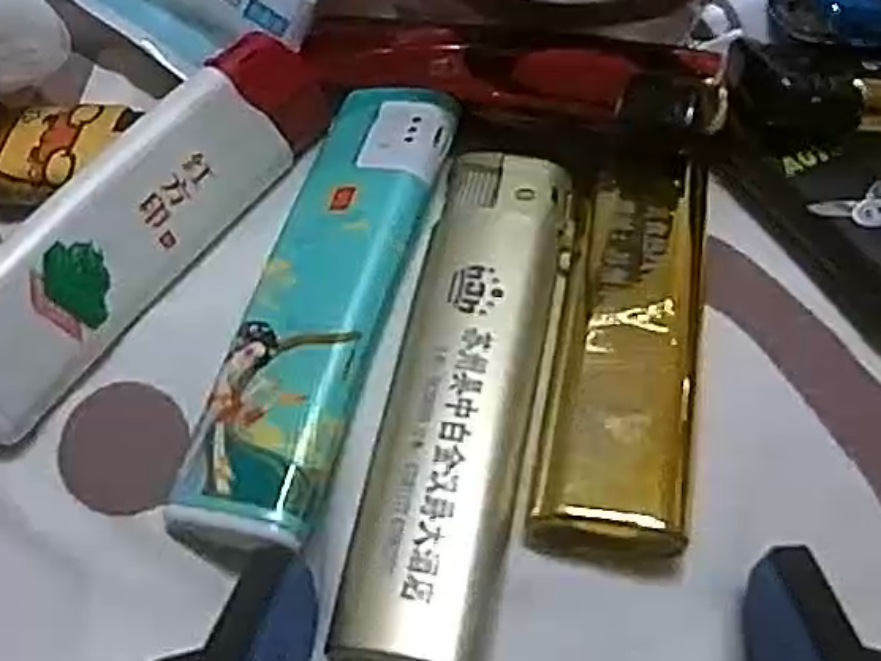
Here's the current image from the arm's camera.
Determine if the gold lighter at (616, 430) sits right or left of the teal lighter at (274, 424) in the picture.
right

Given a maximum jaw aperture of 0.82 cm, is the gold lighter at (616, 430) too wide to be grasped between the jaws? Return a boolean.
true

